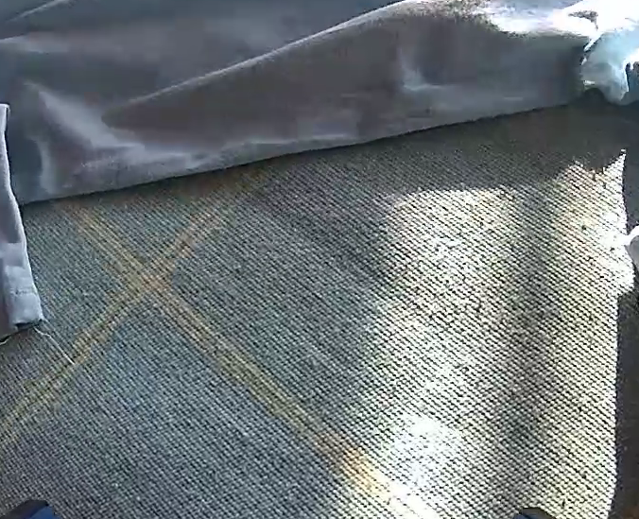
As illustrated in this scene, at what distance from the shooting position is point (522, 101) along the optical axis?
0.759ft

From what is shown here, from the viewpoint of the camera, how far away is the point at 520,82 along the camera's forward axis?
23.0cm

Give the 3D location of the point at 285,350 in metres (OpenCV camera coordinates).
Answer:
(-0.010, 0.026, 0.204)

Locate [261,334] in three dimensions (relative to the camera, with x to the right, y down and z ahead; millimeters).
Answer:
(-17, 22, 208)

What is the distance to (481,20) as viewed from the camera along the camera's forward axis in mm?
226

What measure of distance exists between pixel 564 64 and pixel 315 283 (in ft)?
0.375

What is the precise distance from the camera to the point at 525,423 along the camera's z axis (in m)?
0.184

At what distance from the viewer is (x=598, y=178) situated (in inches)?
8.46

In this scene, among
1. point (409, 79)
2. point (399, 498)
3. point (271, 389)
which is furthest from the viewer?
point (409, 79)

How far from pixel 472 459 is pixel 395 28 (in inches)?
5.60

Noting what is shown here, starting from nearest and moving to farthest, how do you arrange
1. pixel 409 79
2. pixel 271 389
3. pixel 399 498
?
pixel 399 498
pixel 271 389
pixel 409 79

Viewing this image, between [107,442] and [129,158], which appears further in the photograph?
[129,158]

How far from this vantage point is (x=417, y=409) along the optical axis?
0.191 m

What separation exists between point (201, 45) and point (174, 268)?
88 millimetres

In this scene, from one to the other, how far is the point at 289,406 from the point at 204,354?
31 millimetres

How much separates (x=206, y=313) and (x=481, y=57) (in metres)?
0.125

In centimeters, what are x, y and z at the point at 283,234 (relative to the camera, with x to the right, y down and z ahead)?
(-1.1, -0.8, 22.4)

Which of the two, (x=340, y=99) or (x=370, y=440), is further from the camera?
(x=340, y=99)

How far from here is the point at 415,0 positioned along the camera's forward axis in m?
0.232

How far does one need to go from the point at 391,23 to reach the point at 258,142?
2.43 inches

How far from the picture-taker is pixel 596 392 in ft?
0.602

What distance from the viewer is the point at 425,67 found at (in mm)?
234
